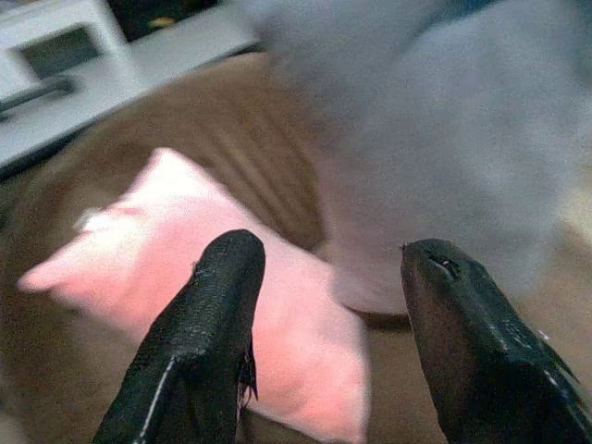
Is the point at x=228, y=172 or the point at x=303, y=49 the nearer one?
point at x=303, y=49
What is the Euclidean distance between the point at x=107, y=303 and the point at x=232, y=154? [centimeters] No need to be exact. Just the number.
34
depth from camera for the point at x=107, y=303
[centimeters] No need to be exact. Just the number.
38
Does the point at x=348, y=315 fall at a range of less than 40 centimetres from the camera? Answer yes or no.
no
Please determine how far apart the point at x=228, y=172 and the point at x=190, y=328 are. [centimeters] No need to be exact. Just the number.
60
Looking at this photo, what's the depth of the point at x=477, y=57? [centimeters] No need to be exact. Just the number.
24
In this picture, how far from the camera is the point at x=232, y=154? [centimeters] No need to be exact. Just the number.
65
